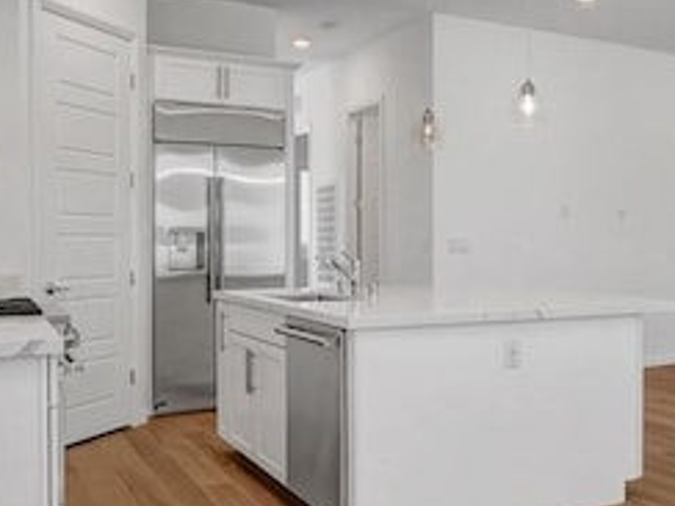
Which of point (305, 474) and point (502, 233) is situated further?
point (502, 233)

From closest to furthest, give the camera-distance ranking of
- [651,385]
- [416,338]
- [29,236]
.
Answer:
[416,338] → [29,236] → [651,385]

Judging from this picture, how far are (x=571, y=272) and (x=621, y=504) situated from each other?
11.8 feet

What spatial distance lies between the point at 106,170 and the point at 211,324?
51.6 inches

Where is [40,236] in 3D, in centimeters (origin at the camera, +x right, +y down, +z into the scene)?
(-155, -10, 474)

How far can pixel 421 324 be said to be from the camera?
310cm

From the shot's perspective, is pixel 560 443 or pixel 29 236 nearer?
pixel 560 443

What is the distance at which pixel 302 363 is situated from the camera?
11.4 feet

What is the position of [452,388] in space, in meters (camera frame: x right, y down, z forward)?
(0.46, 0.53, 3.20)

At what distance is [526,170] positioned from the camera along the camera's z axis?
669 cm

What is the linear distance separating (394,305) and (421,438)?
0.55 meters

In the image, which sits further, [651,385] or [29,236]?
[651,385]

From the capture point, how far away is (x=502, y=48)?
659cm

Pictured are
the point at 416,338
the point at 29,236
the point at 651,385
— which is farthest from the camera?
the point at 651,385

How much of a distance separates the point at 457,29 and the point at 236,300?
10.7 feet

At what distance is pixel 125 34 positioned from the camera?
17.2 ft

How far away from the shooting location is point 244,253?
593 cm

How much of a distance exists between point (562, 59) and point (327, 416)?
4.73 meters

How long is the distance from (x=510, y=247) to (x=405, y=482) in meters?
3.78

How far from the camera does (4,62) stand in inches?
175

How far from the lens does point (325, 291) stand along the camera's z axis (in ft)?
14.0

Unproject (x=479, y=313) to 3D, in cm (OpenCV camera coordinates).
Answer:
(57, 23, 316)

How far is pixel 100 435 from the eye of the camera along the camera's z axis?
5141 mm
